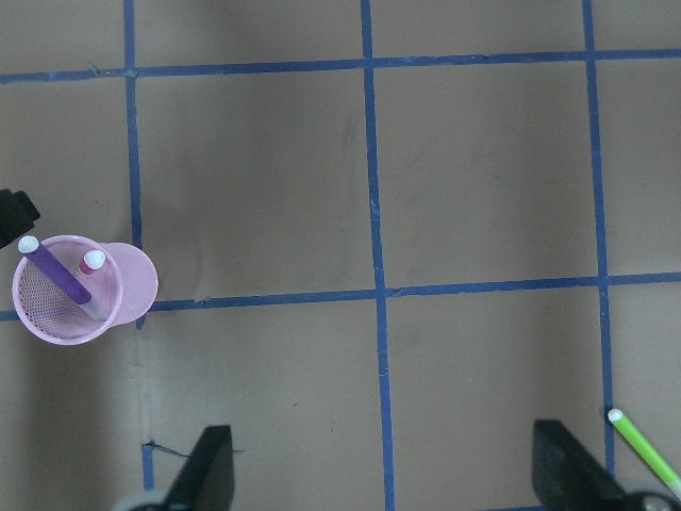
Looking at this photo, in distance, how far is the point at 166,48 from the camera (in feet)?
1.658

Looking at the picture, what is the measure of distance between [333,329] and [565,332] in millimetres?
247

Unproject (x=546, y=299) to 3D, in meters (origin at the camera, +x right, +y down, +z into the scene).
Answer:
(0.216, 0.047, 0.525)

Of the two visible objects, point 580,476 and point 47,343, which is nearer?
point 580,476

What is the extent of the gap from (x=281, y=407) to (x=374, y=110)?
32.3cm

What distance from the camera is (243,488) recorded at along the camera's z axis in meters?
0.511

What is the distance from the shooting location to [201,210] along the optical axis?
0.508 metres

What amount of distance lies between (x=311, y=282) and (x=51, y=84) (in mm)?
332

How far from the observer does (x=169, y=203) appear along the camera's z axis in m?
0.506

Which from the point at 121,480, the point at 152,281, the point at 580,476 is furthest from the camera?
the point at 121,480

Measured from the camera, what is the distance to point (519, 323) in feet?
1.718

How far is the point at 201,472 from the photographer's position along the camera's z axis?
119 millimetres

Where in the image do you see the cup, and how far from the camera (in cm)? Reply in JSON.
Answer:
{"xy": [64, 309], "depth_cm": 44.1}

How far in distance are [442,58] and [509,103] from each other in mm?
85

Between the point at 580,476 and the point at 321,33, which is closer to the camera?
the point at 580,476

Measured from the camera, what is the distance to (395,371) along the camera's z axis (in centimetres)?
51.8

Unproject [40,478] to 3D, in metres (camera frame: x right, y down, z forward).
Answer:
(-0.308, 0.228, 0.502)

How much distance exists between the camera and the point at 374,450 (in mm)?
517
